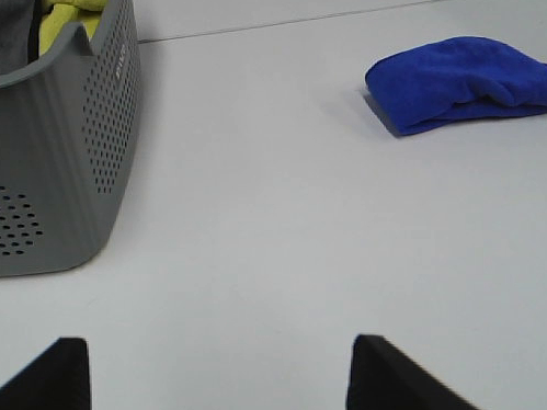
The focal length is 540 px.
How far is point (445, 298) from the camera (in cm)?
42.5
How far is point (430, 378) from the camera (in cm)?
9.8
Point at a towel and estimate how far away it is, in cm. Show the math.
Position in the image: (433, 86)
Edge pixels: (458, 37), (471, 118)
Size in pixels = √((471 − 458)² + (118 − 37)²) = 82 px
Physical size ≈ 8.8 cm
Depth = focal length × physical size / size in pixels = 540 × 8.8 / 82 = 58.0 cm
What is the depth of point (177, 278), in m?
0.448
